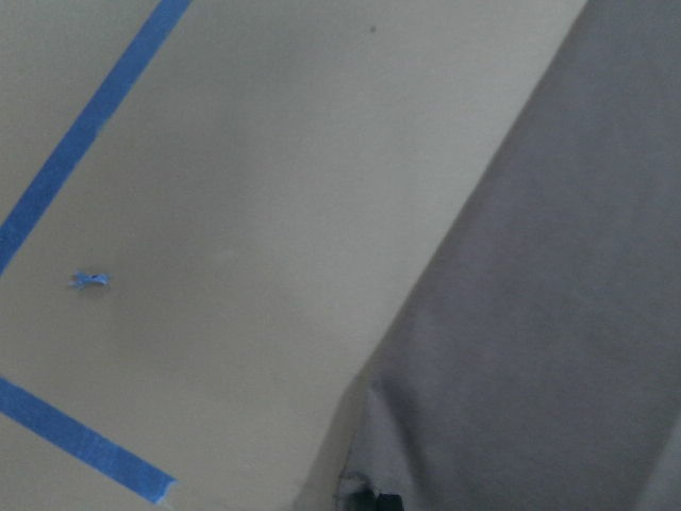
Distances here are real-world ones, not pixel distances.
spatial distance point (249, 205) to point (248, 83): 0.048 m.
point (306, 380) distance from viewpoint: 0.175 m.
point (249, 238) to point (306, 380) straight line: 0.055 m.
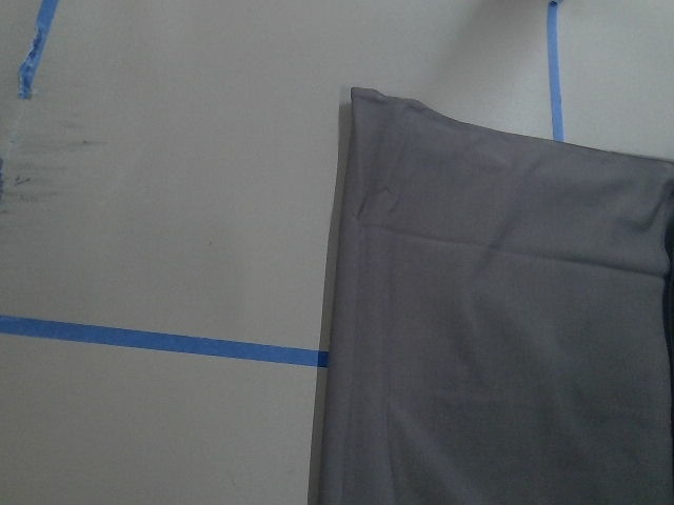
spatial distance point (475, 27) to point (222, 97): 0.229 m.
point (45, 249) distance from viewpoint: 0.294 m.
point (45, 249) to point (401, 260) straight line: 0.225 m.
